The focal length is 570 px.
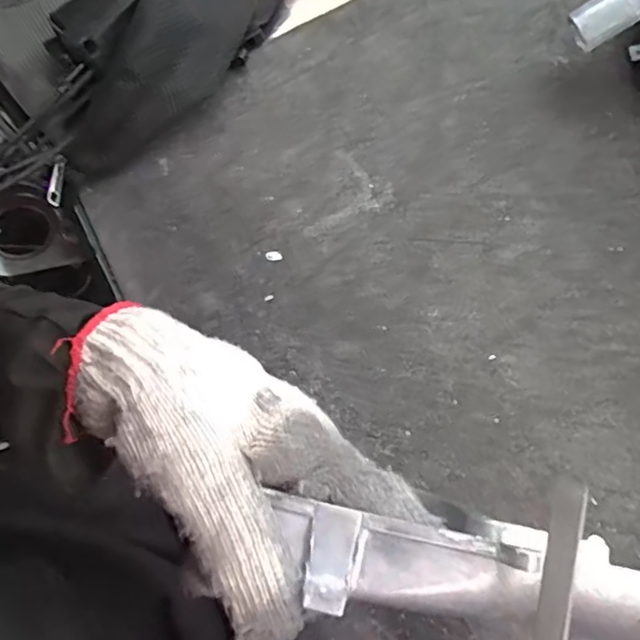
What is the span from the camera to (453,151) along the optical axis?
0.45m

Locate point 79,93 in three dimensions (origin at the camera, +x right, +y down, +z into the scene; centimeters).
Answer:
(-18.0, -17.0, 41.5)

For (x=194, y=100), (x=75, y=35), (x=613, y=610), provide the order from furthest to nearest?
(x=194, y=100) > (x=75, y=35) > (x=613, y=610)

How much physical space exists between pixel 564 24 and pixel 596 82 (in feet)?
0.22

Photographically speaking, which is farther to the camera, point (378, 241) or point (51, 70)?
point (51, 70)

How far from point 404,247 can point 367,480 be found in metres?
0.24

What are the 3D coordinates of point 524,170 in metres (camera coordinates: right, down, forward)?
(0.159, -0.117, 0.437)

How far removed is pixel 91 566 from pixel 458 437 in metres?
0.28

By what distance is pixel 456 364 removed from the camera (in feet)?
1.28

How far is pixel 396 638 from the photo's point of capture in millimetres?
339

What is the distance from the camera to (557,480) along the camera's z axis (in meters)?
0.36

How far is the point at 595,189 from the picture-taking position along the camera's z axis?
1.408ft

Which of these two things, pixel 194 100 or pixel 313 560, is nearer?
pixel 313 560

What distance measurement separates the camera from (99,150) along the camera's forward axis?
0.44 m

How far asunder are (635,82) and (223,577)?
482 millimetres

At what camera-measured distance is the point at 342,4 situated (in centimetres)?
50.8

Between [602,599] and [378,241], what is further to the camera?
[378,241]

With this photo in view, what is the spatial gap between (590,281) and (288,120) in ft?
0.86

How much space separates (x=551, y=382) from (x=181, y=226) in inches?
11.28

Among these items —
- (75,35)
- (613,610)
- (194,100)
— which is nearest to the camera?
(613,610)

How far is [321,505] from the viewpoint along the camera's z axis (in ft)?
0.70

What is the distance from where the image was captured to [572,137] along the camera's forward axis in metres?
0.45

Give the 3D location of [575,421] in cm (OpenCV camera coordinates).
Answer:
(16.3, 6.4, 37.5)
